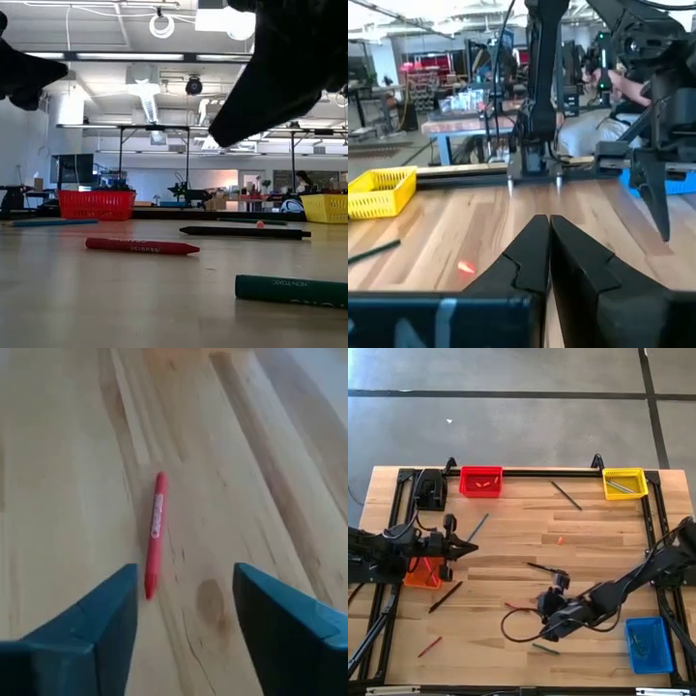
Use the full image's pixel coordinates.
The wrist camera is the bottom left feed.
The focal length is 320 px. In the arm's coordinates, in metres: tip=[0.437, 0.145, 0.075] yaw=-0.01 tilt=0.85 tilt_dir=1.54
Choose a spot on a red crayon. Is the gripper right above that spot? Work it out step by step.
Red crayon: pixel (154, 531)
Going straight down, the gripper lands at: (175, 620)
Error right in the picture ≈ -0.013 m
Error up in the picture ≈ 0.052 m
Picture right, in the arm's axes = (cos(yaw), sin(yaw)) = (cos(-0.01), sin(-0.01)) = (1.000, -0.010)
Picture up, in the arm's axes = (-sin(yaw), cos(yaw)) = (0.010, 1.000)
Move = error right × picture right + error up × picture up = -0.013 × (1.000, -0.010) + 0.052 × (0.010, 1.000) = (-0.012, 0.052) m
New position = tip + move = (0.437, 0.145) + (-0.012, 0.052) = (0.425, 0.197) m
Distance to move = √((-0.012)² + 0.052²) = 0.053 m
Lined up (within 0.02 m)? 0.053 ≥ 0.02, so no
